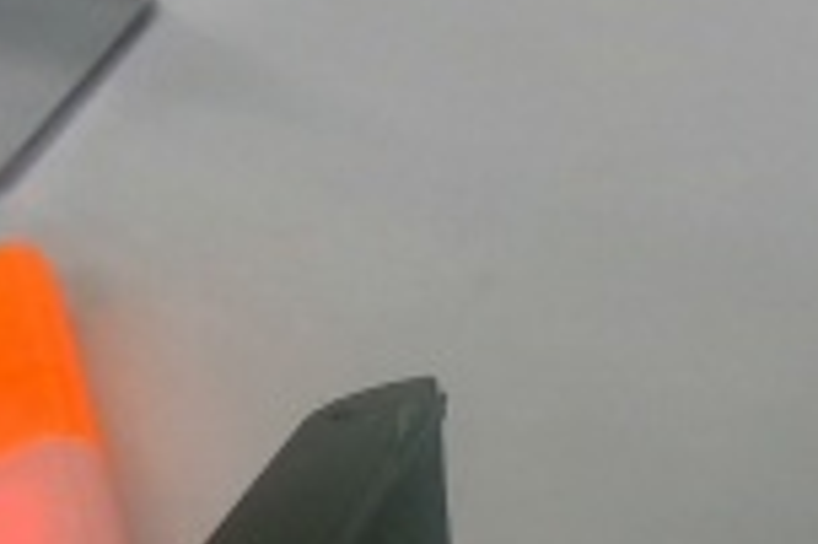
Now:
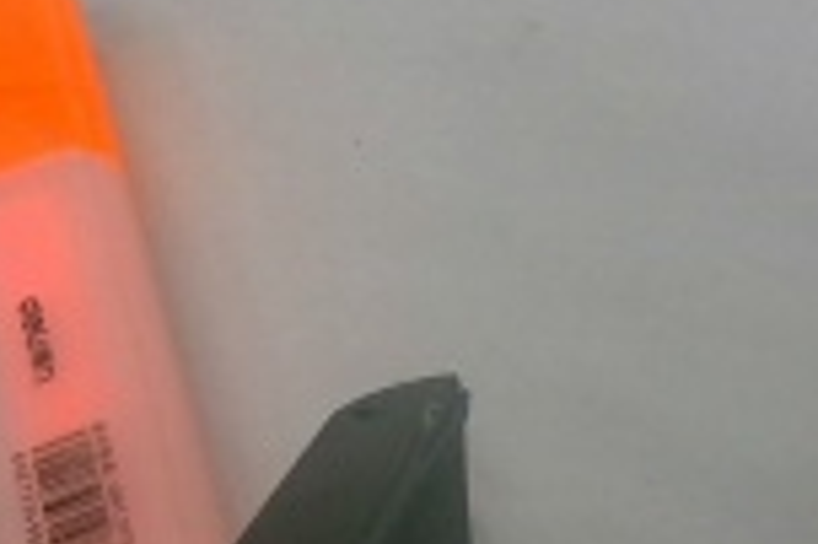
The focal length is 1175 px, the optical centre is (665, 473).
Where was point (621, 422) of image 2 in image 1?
out of view
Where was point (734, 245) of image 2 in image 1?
[681, 493]
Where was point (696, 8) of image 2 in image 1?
[639, 256]
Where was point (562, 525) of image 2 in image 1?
out of view
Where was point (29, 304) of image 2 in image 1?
out of view
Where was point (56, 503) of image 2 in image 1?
out of view
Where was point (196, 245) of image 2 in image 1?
[169, 511]
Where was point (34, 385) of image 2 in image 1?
out of view
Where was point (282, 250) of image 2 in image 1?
hidden
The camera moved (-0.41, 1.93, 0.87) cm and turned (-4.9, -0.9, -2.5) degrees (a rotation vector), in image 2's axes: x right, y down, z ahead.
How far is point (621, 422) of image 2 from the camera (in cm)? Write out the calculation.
In image 1: out of view, so can't triangulate
Depth by eye ≈ 14.5 cm
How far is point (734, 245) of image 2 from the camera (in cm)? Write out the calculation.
In image 1: (681, 493)
Lens distortion: small
Without the rotation = (681, 493) rotated by (4.9, 0.9, 2.5) degrees = (701, 393)
Parallax in y = 393 - 245 = 148 px
Pixels from centre = 393 - 473 = -80 px
Depth = (focal length × move down - pixels from centre × move ahead) / parallax = (1175 × 1.93 - (-80) × 0.87) / 148 = (2267.75 - (-69.6)) / 148 = 2337.35 / 148 = 15.8 cm
